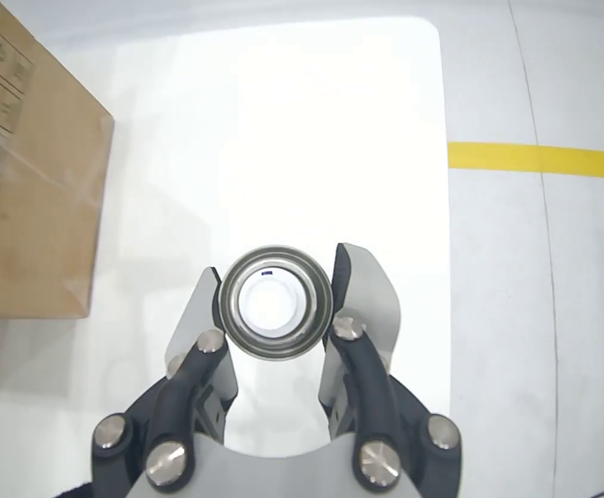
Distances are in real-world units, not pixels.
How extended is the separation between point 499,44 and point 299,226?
1350mm

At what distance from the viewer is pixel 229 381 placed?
8.7 centimetres

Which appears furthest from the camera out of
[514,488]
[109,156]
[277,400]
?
[514,488]

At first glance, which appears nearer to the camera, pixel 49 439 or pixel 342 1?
pixel 49 439

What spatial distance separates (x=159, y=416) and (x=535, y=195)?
1.12m

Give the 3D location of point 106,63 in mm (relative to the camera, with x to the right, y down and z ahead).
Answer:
(-258, -243, 354)

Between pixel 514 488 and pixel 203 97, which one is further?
pixel 514 488

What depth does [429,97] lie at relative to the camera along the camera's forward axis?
0.943ft

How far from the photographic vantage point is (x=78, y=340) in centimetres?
27.0

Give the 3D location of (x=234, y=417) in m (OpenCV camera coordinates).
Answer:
(-0.058, 0.147, 0.237)

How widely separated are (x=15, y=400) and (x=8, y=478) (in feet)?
0.25

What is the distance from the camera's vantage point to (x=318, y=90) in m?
0.30

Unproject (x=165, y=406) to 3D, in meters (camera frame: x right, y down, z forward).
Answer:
(-0.033, 0.038, 0.065)

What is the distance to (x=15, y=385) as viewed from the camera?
265 mm

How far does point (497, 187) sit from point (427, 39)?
753mm

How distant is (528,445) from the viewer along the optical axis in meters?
0.69

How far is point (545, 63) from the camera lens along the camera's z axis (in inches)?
40.91

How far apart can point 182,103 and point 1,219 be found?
8.25 inches

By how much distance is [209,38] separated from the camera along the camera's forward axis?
34.1cm

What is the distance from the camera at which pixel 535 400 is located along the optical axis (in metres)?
0.71

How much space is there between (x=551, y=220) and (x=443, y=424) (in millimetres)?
1052

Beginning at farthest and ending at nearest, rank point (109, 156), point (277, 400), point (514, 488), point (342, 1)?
point (342, 1) → point (514, 488) → point (109, 156) → point (277, 400)
